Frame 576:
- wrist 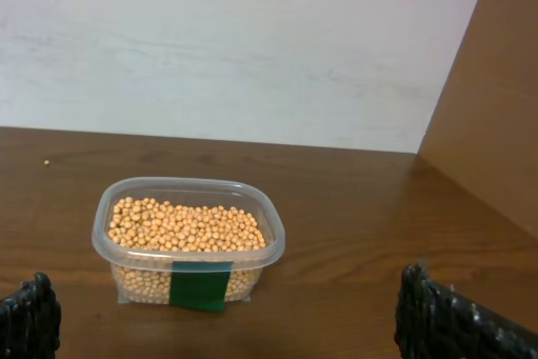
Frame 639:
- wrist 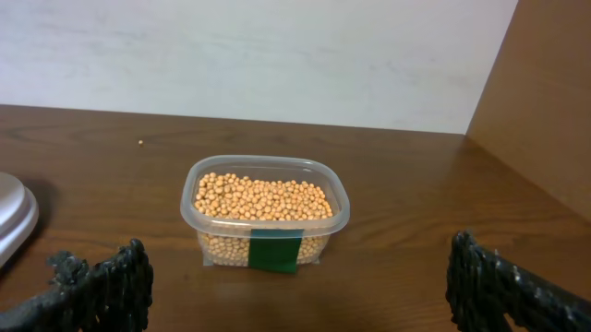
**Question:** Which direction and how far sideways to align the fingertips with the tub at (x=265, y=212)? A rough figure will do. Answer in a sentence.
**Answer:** I need to move sideways to line up with the tub at (x=265, y=212), and the move is 0.03 m left.

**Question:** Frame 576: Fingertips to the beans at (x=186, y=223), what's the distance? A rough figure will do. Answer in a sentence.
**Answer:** From the fingertips, the distance to the beans at (x=186, y=223) comes to 0.22 m.

